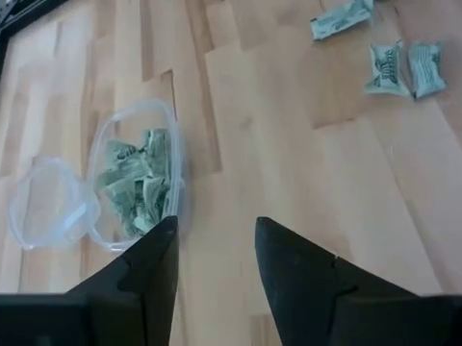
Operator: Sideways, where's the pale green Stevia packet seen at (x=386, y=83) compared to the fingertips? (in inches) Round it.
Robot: right by 6 inches
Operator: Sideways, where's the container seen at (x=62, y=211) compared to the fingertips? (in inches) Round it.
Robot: left by 7 inches
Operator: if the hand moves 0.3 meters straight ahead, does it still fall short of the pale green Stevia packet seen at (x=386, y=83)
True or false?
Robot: false
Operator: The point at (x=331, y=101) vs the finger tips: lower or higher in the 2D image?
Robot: higher
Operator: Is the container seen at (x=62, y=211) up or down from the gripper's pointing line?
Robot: down
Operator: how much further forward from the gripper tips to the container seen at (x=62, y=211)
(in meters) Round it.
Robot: 0.24 meters
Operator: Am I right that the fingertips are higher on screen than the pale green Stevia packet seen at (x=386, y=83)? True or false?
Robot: false
